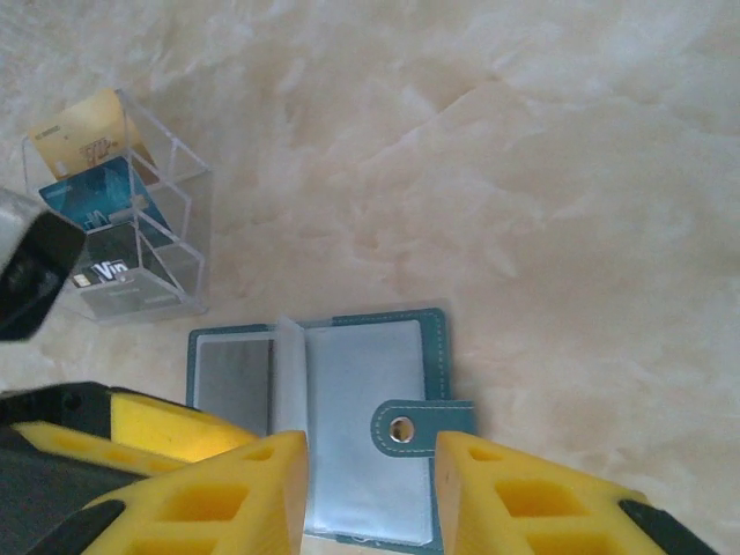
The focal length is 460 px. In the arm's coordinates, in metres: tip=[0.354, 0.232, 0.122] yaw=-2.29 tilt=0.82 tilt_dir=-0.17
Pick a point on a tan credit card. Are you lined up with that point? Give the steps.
Tan credit card: pixel (86, 135)
Going straight down, the gripper lands at: (501, 417)
Gap right in the picture ~ -0.217 m
Gap up in the picture ~ 0.158 m
Picture right, in the arm's axes = (cos(yaw), sin(yaw)) = (cos(-2.29), sin(-2.29)) = (-0.659, -0.752)
Picture up, in the arm's axes = (-sin(yaw), cos(yaw)) = (0.752, -0.659)
Move = gap right * picture right + gap up * picture up = -0.217 * (-0.659, -0.752) + 0.158 * (0.752, -0.659) = (0.262, 0.059) m
Goal = tip + move = (0.354, 0.232) + (0.262, 0.059) = (0.616, 0.291) m
Length of the move = sqrt(0.262**2 + 0.059**2) = 0.269 m
Lined up (within 0.02 m)? 0.269 >= 0.02, so no
